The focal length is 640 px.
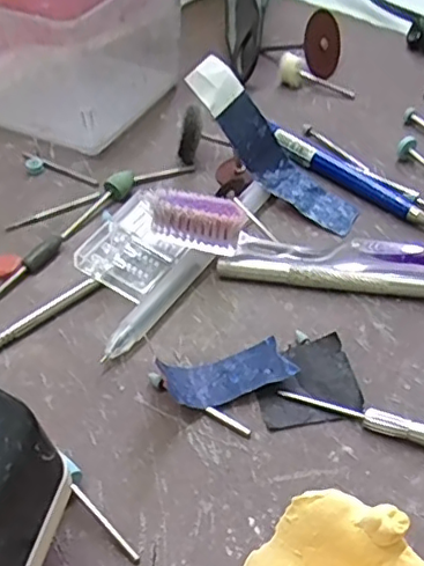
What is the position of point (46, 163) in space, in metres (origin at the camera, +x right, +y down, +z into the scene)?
(-0.075, -0.052, 0.323)

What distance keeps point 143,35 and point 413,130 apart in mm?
138

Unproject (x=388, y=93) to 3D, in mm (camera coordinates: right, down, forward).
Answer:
(96, -99, 363)

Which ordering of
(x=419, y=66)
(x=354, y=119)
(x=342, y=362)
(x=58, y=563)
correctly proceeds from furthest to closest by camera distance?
(x=419, y=66) → (x=354, y=119) → (x=342, y=362) → (x=58, y=563)

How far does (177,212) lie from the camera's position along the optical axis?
25.2 centimetres

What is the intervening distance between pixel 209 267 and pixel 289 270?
33 mm

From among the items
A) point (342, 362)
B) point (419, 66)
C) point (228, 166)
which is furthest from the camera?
point (419, 66)

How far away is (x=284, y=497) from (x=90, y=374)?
0.273ft

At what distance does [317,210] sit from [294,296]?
52mm

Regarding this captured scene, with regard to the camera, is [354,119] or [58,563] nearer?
[58,563]

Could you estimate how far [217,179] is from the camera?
31.2 cm

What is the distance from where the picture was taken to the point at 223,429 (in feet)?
0.686

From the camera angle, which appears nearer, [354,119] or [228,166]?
[228,166]

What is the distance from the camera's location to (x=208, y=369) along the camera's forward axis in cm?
22.7

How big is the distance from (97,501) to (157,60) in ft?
0.769

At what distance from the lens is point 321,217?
0.939ft

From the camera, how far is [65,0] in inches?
15.18

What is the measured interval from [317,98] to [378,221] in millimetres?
103

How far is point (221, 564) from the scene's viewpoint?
0.175 meters

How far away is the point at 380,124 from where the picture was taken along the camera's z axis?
0.340m

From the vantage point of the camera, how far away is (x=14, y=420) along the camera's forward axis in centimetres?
15.2

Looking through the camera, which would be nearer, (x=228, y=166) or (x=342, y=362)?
(x=342, y=362)

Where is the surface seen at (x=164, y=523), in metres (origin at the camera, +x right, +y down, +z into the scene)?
(-0.015, 0.072, 0.185)
